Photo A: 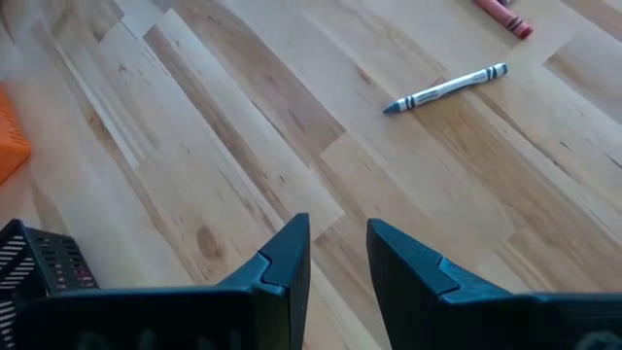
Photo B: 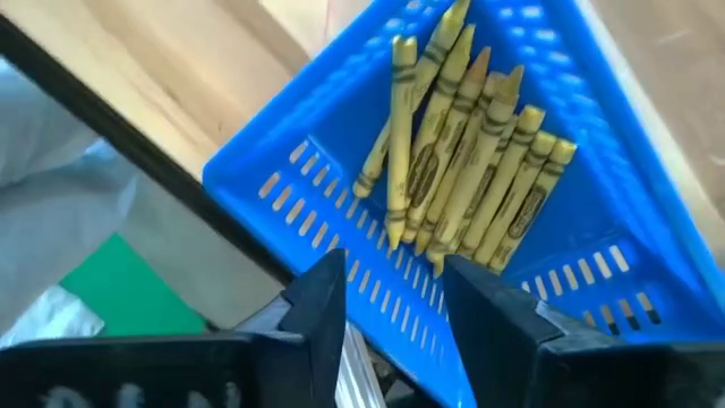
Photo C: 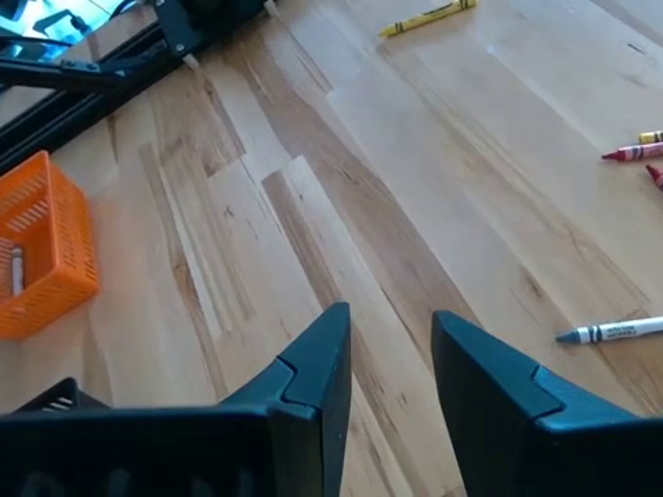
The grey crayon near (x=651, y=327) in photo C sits 9.3 in from the camera.
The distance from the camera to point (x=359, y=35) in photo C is 17.1 in.
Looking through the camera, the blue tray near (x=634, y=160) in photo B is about 3.7 in away.
